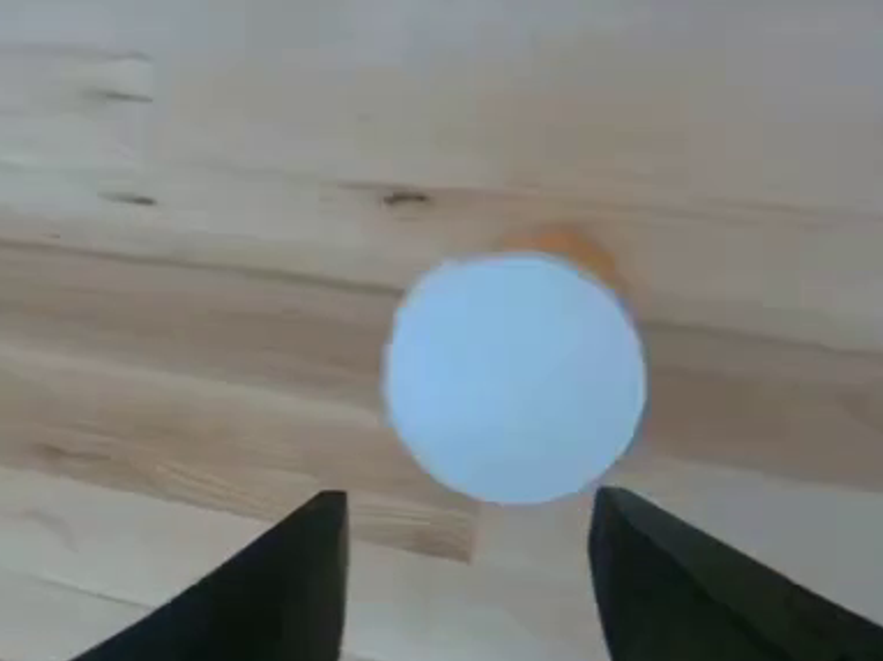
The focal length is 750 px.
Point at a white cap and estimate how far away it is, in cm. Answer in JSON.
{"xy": [514, 357], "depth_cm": 12.6}
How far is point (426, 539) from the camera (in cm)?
22.1
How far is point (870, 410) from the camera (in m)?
0.18
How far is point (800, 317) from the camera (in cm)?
17.3
